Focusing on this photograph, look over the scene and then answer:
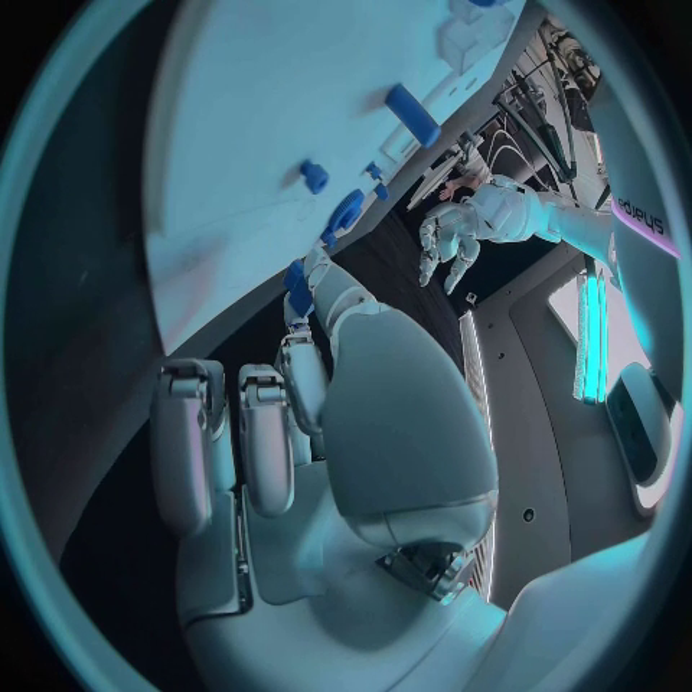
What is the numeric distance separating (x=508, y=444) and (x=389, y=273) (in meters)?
1.532

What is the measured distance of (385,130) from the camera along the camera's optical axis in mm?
134

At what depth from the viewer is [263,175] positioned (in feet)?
0.256

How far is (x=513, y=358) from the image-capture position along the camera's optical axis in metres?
1.565

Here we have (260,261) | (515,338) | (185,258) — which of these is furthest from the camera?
(515,338)

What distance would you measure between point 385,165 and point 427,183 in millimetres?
1486

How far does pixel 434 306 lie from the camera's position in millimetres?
2013

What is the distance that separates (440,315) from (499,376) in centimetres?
86.2

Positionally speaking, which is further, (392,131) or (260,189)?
(392,131)

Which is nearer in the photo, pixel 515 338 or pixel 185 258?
pixel 185 258

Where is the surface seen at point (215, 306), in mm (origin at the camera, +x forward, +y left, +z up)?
(168, 124, 31)

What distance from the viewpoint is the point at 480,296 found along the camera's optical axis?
240.5 cm

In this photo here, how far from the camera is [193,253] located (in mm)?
84

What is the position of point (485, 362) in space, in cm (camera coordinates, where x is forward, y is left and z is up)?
(188.7, -167.1, -15.4)

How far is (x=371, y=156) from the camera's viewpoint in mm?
164

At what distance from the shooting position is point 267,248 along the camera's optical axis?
0.169 m

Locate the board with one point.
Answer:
(260, 131)

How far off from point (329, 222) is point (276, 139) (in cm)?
18.9
